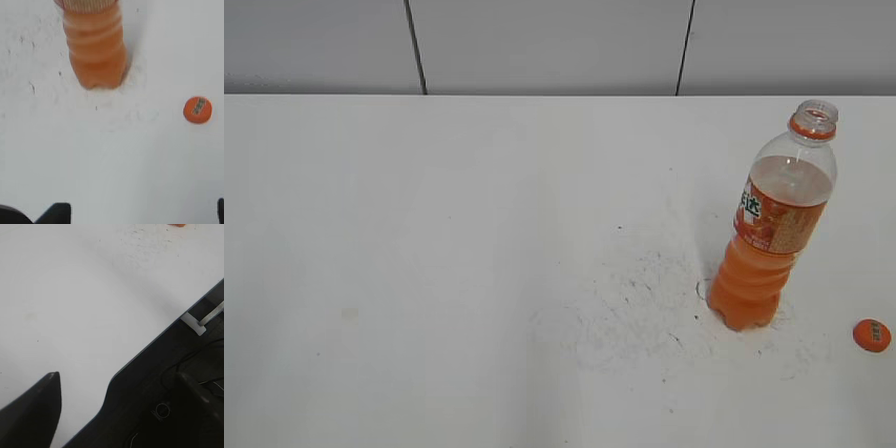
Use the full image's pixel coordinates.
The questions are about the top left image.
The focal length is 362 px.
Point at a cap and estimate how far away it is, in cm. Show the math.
Pixel: (197, 109)
Edge pixels: (183, 110), (212, 110)
Apparent size = 212 - 183 = 29 px
True size ≈ 3.0 cm
Distance from the camera = focal length · true size / apparent size = 362 · 3.0 / 29 = 37.4 cm
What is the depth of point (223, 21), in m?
0.437
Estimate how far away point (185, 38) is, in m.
0.425
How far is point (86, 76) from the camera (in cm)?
36.9
